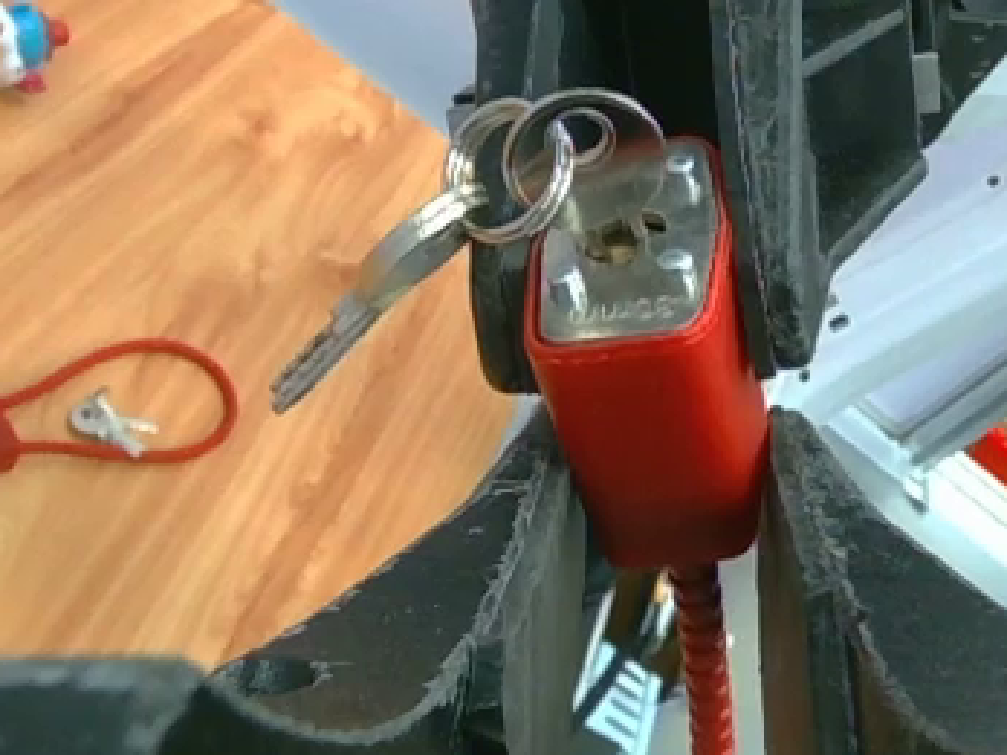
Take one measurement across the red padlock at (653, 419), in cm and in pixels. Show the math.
Real size ≈ 4.2 cm
Opposite edges: (604, 164), (682, 564)
Size in pixels = sqrt((682 - 604)^2 + (564 - 164)^2) = 408 px
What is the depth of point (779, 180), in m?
0.129
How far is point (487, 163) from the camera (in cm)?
11.8
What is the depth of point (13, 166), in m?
0.569
